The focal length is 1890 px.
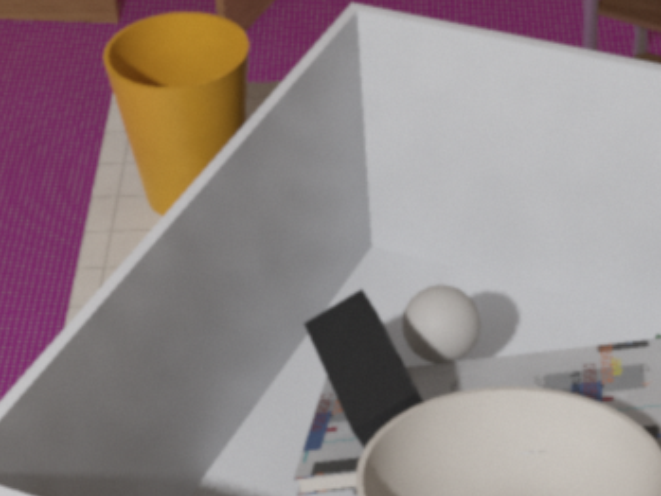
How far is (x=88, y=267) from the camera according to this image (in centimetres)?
116.2

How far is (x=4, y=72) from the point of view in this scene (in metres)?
2.91

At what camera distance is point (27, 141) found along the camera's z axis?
2.76 meters

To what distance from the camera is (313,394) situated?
1.05 meters

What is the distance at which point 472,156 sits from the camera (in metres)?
1.08

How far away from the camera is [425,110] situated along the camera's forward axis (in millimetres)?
1073

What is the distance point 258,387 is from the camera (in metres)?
1.05

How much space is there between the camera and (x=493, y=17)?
9.686 ft

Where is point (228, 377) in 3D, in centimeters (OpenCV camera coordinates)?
(-5.4, 6.9, 100.8)

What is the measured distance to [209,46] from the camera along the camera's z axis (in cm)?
118.9
